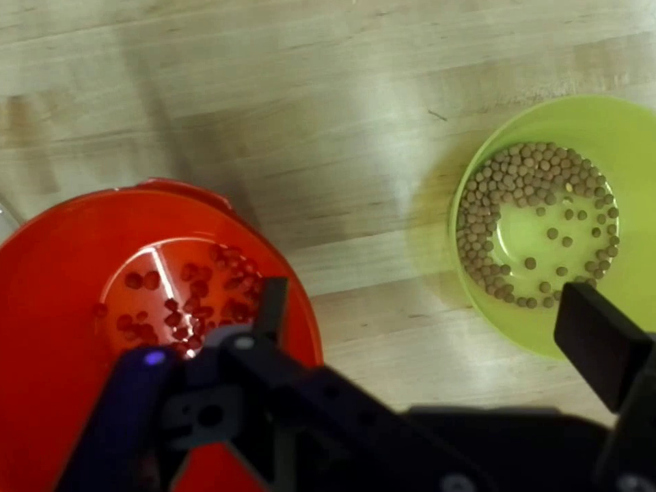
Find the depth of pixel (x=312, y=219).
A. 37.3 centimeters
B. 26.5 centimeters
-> B
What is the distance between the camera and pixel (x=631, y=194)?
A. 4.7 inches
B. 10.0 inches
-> B
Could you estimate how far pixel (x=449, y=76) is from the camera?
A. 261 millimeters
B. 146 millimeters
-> A
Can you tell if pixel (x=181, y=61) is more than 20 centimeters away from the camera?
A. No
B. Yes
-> B
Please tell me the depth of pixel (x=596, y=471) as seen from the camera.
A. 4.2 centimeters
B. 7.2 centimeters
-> B
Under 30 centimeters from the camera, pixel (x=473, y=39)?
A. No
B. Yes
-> B
